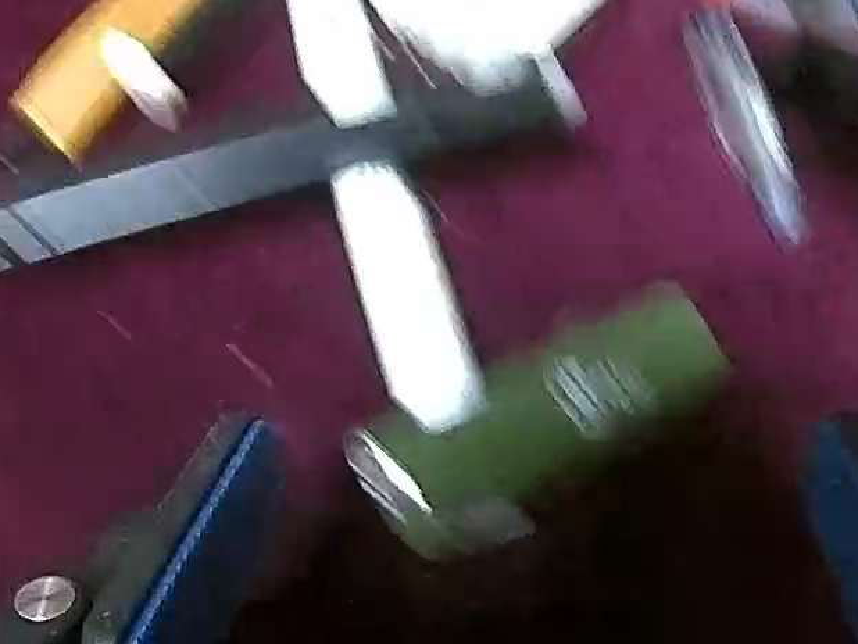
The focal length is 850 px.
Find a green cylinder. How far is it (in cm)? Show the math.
Location: (546, 442)
Edges: (512, 359), (571, 482)
Size in the image = √((571 - 512)² + (482 - 359)²) = 136 px
True size ≈ 2.7 cm
Depth = focal length · true size / size in the image = 850 · 2.7 / 136 = 16.9 cm
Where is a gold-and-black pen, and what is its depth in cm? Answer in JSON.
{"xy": [129, 39], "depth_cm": 17.9}
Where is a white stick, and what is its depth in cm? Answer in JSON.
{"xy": [379, 171], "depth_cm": 18.2}
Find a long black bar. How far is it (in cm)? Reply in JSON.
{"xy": [199, 206], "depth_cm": 16.7}
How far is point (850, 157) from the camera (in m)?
0.23
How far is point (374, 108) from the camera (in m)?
0.18
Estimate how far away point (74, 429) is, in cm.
14.8
